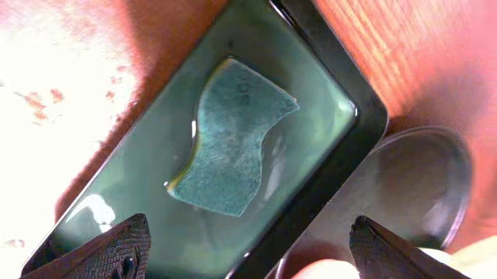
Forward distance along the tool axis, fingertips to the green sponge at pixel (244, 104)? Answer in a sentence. For the fingertips to be even with the green sponge at pixel (244, 104), the arm must advance 10.9 centimetres.
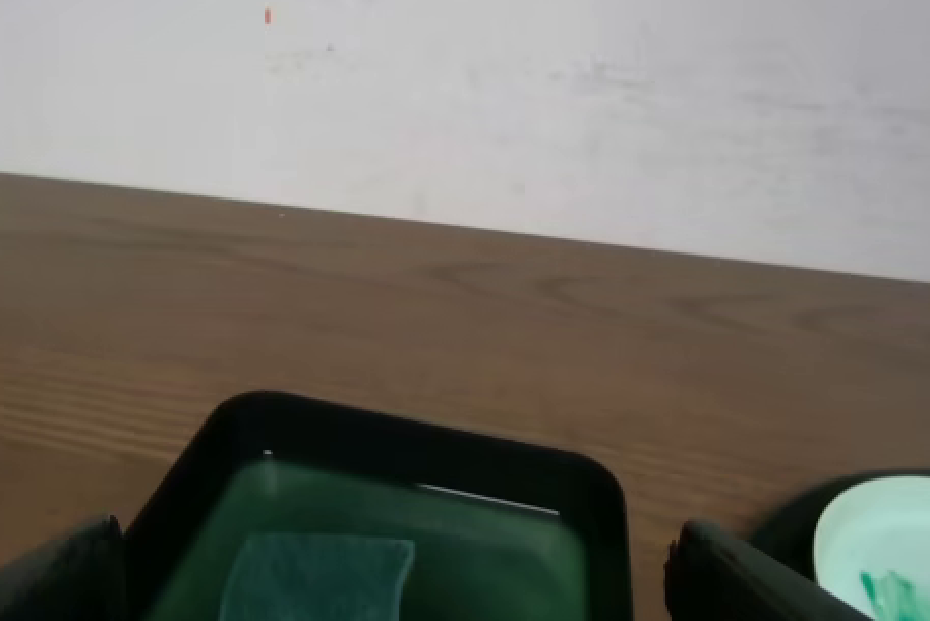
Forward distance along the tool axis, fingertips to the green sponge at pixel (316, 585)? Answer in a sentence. For the fingertips to be even with the green sponge at pixel (316, 585), the arm must advance 10.7 centimetres.
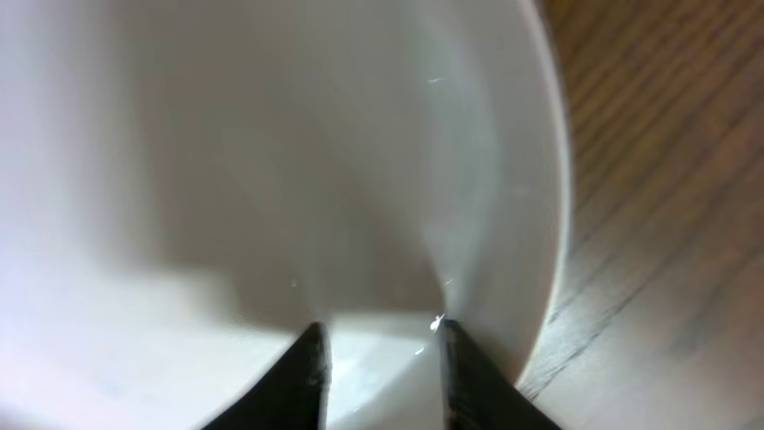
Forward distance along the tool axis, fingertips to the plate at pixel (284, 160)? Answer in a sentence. For the fingertips to be even with the plate at pixel (284, 160), the arm must advance 2.3 centimetres.
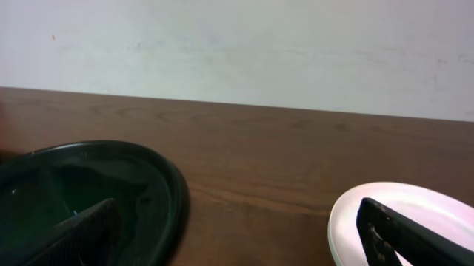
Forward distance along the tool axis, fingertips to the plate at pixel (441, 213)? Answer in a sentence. For the fingertips to be even with the plate at pixel (441, 213), the arm must advance 14.2 centimetres.
